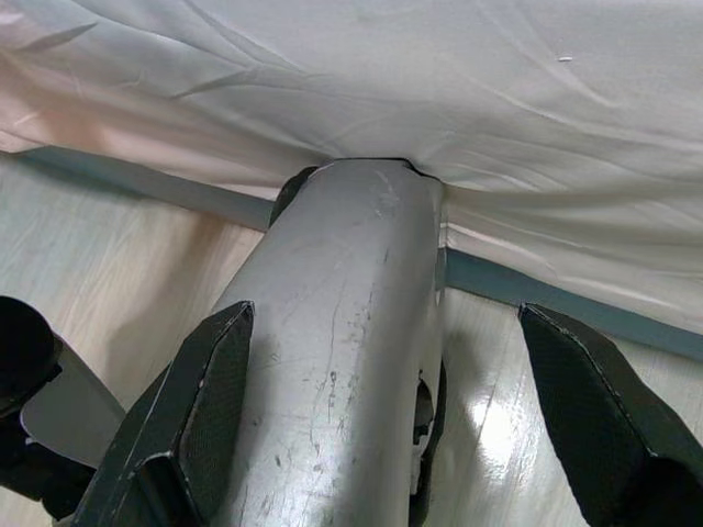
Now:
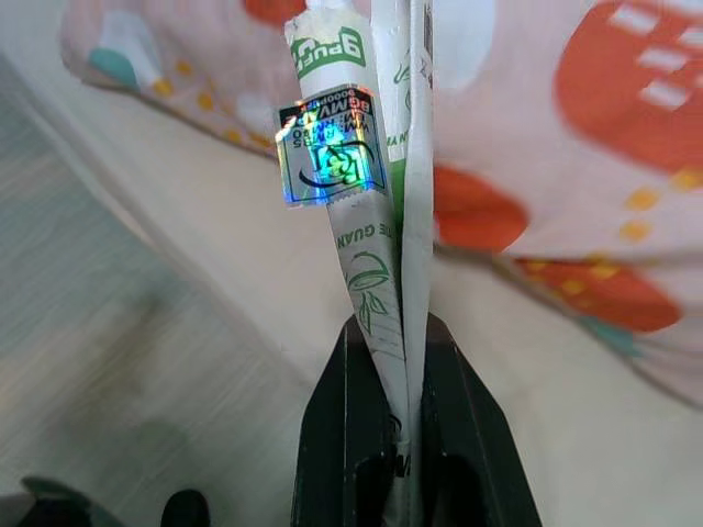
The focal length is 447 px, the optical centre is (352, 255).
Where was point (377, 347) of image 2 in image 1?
moved
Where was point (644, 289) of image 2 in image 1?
out of view
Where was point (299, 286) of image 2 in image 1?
out of view
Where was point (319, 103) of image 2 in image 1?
moved
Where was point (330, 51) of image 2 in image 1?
moved
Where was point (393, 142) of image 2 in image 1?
moved
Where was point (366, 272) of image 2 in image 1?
moved
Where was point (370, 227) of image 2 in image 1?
moved
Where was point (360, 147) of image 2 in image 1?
moved
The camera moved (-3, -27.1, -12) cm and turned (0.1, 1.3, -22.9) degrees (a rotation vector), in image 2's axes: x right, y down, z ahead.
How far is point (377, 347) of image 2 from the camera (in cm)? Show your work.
In image 1: it moved, so can't triangulate
Estimated depth ≈ 7.0 cm
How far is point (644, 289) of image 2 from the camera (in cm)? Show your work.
In image 1: out of view, so can't triangulate
Estimated depth ≈ 18.6 cm
